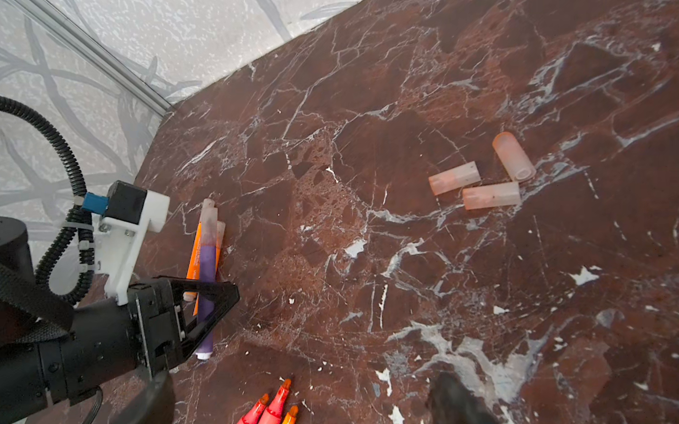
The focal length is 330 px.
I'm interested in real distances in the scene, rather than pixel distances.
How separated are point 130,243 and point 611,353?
0.321 m

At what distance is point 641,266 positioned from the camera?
0.209 meters

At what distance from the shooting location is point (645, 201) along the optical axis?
0.221 meters

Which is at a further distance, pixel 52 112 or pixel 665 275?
pixel 52 112

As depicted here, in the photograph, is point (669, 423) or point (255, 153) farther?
point (255, 153)

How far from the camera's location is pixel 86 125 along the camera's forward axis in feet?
2.062

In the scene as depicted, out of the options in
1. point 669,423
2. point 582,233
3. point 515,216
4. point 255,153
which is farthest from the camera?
point 255,153

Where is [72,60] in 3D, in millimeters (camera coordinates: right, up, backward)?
(-559, 297, -612)

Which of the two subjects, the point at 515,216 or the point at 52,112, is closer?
the point at 515,216

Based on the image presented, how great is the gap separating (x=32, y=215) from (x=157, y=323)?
532 millimetres

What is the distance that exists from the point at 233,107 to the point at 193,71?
0.713 ft

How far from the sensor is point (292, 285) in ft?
1.055

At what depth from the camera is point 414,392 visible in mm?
233

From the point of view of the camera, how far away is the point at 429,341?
0.796 feet

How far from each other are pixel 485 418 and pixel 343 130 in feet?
1.088

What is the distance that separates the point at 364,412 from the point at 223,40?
0.628 m

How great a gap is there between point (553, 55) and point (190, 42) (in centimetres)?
60.8

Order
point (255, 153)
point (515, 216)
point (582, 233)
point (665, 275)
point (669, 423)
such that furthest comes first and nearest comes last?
point (255, 153) > point (515, 216) > point (582, 233) > point (665, 275) > point (669, 423)

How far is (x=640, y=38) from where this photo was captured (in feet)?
0.867

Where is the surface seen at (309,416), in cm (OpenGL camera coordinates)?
(-2.5, -14.8, -25.9)

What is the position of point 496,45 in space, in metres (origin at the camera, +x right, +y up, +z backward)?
(0.144, 0.147, -0.325)

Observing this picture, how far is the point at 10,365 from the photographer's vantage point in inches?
7.12

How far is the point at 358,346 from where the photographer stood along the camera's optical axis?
26.5 cm
